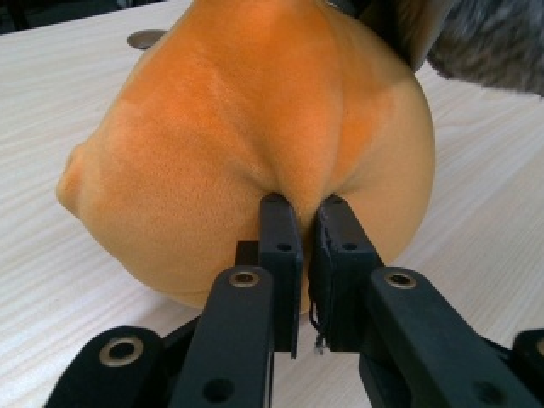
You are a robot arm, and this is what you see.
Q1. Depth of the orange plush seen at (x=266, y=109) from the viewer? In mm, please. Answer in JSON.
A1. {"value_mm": 100}

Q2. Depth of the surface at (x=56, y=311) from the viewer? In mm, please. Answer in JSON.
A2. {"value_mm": 175}

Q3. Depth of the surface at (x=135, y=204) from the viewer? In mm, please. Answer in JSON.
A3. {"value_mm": 105}

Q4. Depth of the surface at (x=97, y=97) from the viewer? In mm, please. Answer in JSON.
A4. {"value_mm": 296}

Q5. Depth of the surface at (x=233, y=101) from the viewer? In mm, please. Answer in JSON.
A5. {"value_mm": 95}

